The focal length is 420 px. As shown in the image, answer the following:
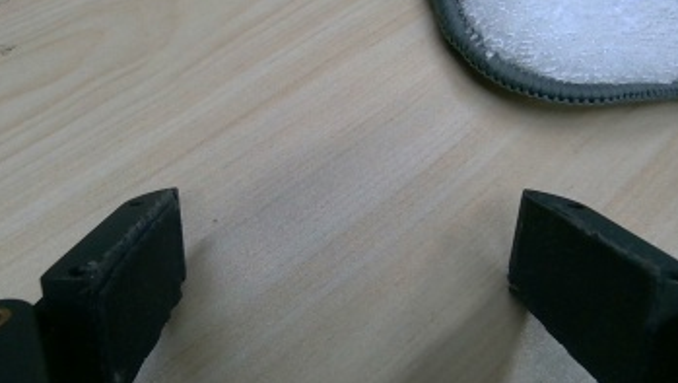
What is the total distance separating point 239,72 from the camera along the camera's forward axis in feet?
0.432

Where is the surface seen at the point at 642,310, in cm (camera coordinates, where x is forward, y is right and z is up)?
(6.5, 4.4, -1.7)

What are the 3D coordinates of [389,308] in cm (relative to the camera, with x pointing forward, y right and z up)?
(10.2, 1.2, -2.8)

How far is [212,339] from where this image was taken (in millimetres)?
96

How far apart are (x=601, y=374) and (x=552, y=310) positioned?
0.013 m

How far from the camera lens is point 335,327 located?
99 millimetres

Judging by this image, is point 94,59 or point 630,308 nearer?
point 630,308

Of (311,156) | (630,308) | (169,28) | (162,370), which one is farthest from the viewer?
(169,28)

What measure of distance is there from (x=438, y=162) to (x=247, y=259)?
0.193ft

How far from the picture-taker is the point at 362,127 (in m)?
0.125

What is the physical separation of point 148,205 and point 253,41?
79mm

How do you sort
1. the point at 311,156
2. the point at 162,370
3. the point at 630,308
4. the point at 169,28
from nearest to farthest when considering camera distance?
1. the point at 630,308
2. the point at 162,370
3. the point at 311,156
4. the point at 169,28

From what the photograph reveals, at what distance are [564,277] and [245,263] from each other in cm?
6.9

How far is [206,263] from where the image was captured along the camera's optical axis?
0.103 meters

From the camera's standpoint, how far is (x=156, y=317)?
7.4cm

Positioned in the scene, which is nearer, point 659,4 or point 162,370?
point 162,370

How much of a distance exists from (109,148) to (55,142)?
1.7 cm

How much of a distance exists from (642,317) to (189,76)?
125 mm

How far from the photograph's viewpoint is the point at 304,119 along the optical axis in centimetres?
12.5

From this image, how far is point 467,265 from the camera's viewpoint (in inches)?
4.24

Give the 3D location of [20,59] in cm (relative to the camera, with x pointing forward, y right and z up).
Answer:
(13.0, -10.5, 4.4)

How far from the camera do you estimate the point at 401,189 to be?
0.116 meters

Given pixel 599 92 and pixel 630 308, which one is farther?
pixel 599 92
